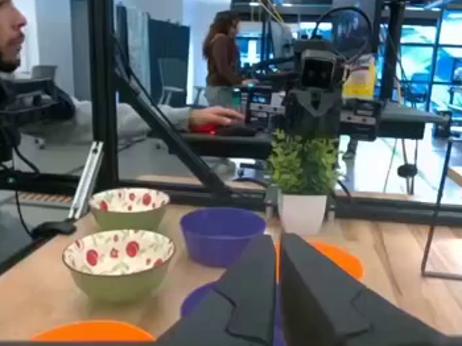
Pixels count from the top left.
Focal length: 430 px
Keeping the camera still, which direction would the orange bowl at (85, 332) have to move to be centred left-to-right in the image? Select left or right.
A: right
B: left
A
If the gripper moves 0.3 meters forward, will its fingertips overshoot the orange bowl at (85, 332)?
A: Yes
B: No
A
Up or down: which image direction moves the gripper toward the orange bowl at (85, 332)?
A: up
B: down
B
